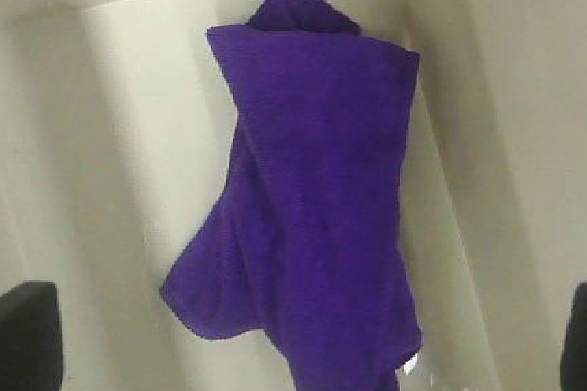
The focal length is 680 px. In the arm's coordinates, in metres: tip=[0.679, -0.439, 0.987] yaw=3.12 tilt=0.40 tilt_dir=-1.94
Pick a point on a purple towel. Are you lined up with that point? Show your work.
Purple towel: at (315, 207)
Going straight down, the gripper lands at: (246, 230)
Error right in the image ≈ 0.027 m
Error up in the image ≈ 0.011 m
Image right, in the arm's axes = (cos(yaw), sin(yaw)) = (cos(3.12), sin(3.12)) = (-1.000, 0.022)
Image up, in the arm's axes = (-sin(yaw), cos(yaw)) = (-0.022, -1.000)
Move = error right × image right + error up × image up = 0.027 × (-1.000, 0.022) + 0.011 × (-0.022, -1.000) = (-0.027, -0.010) m
Goal = tip + move = (0.679, -0.439) + (-0.027, -0.010) = (0.652, -0.449) m
Distance to move = √((-0.027)² + (-0.010)²) = 0.029 m
Lined up (within 0.02 m)? 0.029 ≥ 0.02, so no
